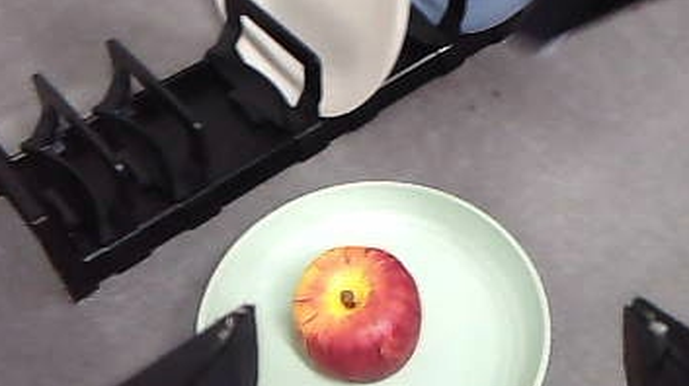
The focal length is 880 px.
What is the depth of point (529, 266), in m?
0.54
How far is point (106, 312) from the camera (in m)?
0.54
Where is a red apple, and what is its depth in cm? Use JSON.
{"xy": [356, 299], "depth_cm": 48.0}
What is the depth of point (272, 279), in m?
0.55
